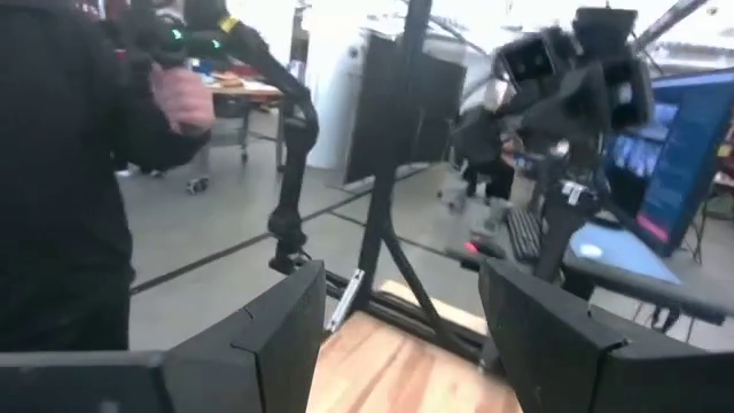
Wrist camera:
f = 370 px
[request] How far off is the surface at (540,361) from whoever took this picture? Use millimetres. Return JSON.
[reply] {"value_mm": 75}
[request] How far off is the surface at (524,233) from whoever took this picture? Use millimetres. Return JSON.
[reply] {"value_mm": 1333}
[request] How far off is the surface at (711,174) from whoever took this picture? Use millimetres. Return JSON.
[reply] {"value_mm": 786}
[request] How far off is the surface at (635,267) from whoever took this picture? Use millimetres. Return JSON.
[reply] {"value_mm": 1068}
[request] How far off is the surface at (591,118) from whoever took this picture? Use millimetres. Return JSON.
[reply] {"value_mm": 306}
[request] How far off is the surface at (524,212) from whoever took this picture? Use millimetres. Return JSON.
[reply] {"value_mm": 1529}
